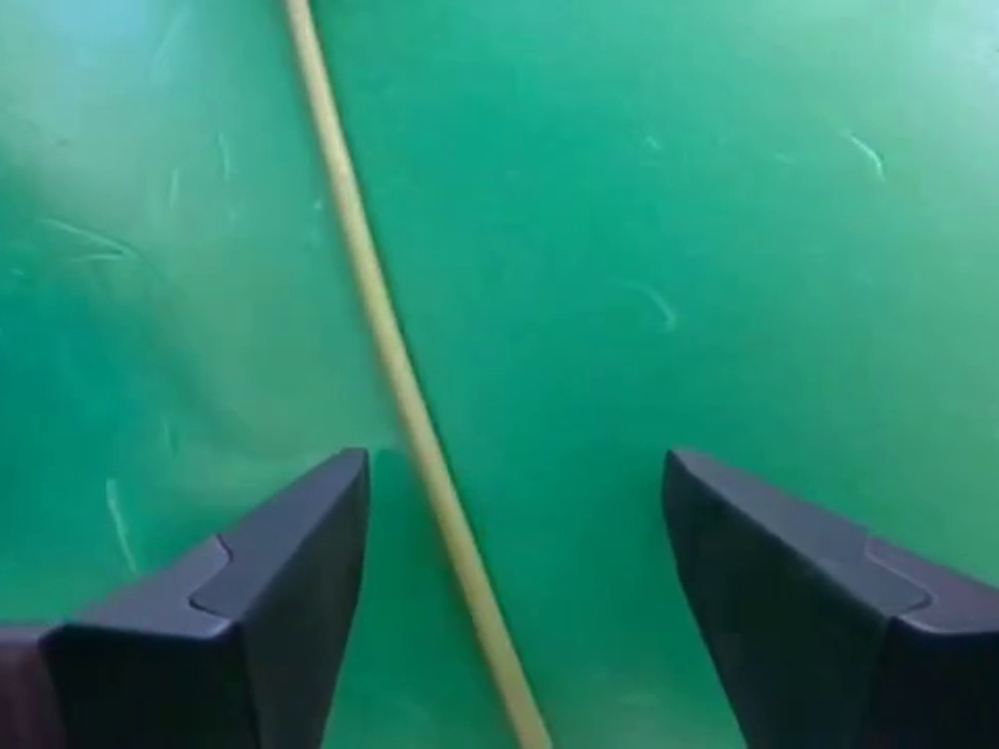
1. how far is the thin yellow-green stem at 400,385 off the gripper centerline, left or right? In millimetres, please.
left 23
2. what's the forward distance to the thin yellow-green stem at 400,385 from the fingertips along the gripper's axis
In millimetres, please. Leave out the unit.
18
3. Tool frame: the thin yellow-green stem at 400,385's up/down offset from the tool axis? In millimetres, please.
up 9
